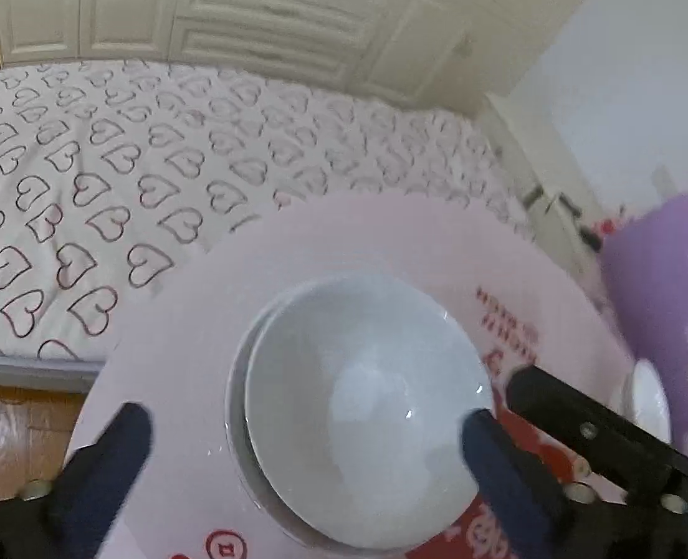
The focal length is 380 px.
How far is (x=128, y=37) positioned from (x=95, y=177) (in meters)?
0.930

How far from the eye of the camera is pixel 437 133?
1288 mm

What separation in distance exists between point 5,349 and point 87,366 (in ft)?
0.562

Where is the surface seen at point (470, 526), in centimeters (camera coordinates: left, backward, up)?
(-11.4, -27.3, -20.5)

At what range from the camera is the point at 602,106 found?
130.8 cm

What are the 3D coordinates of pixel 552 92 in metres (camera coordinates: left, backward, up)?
(-1.021, -1.545, 0.897)

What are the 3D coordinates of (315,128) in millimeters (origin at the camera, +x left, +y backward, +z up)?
(76, -1080, 437)

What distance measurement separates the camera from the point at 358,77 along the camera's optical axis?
1569mm

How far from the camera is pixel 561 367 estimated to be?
0.406 meters

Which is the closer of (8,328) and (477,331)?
(477,331)

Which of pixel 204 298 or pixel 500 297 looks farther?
pixel 500 297

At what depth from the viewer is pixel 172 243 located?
739mm

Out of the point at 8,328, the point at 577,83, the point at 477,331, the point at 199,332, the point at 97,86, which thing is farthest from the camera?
the point at 577,83

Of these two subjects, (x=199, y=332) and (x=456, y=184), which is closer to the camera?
(x=199, y=332)

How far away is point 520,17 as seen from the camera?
131.1 centimetres

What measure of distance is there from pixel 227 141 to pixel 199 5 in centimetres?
76.0

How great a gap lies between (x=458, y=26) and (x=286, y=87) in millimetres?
838

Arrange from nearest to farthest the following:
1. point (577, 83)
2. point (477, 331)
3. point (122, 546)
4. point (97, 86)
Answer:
point (122, 546) < point (477, 331) < point (97, 86) < point (577, 83)

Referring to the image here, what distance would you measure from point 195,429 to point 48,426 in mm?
789

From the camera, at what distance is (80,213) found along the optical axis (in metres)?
0.682

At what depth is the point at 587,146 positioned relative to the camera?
4.634 feet

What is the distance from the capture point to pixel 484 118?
1.433m

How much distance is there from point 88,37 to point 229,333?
1.639 metres
